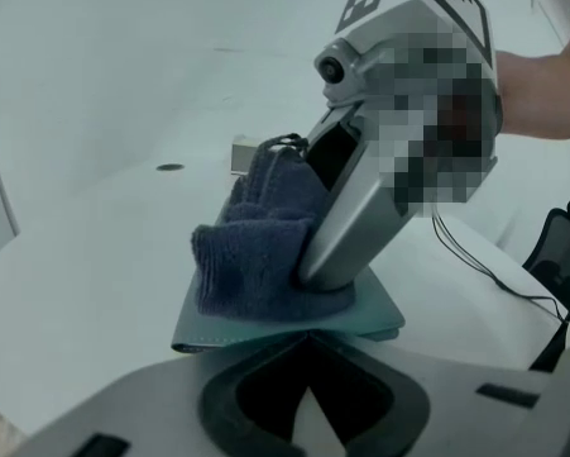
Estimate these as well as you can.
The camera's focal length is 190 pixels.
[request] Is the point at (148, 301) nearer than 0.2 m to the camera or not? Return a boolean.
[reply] True
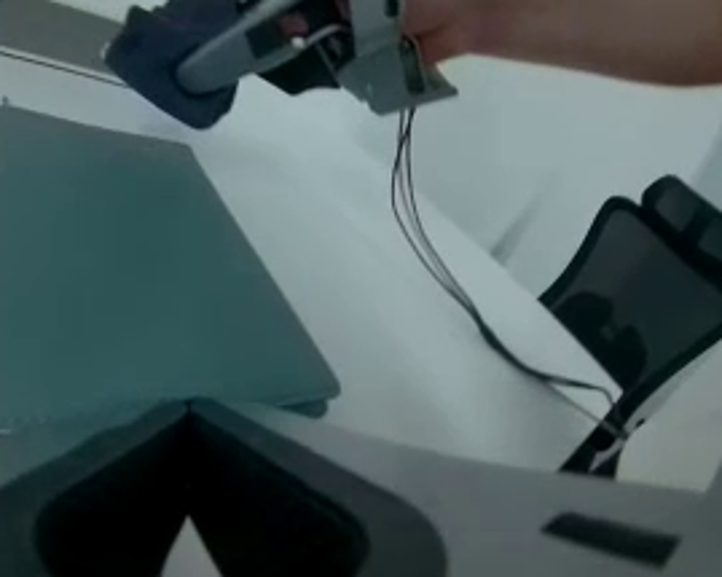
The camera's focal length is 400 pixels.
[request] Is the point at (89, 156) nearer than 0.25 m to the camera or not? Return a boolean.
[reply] True
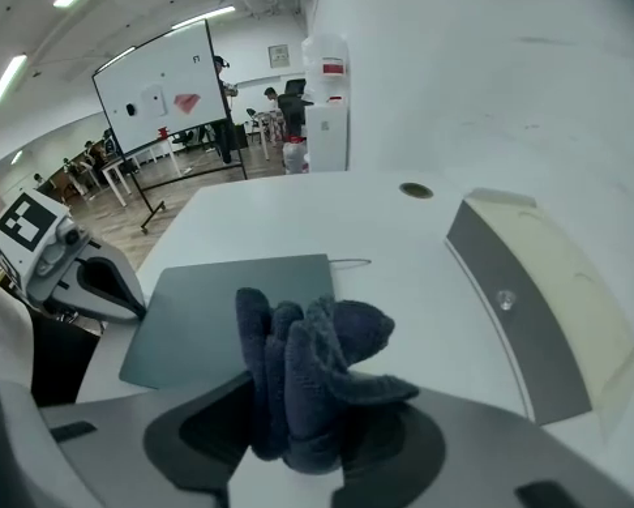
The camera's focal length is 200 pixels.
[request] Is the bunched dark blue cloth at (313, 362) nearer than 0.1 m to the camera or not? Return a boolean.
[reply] True
